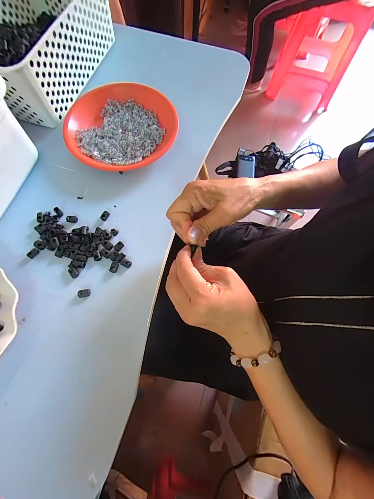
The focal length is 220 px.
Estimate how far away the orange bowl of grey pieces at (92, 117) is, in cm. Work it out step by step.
Edge pixels: (62, 126), (178, 126)
Real span ≈ 21.0 cm
Span in the image = 178 - 62 = 116 px
Depth = focal length · real span / span in the image = 220 · 21.0 / 116 = 39.8 cm
